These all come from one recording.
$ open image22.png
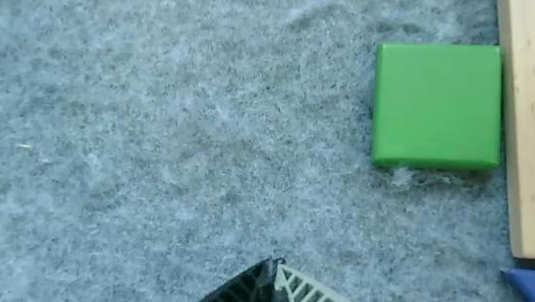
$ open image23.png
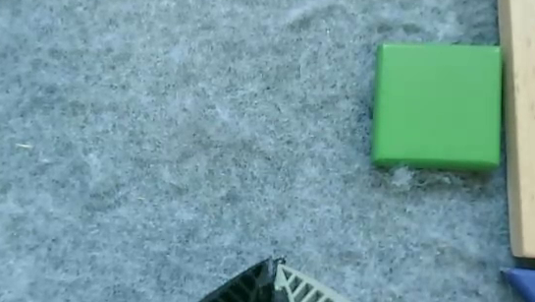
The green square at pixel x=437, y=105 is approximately 35 mm in width.
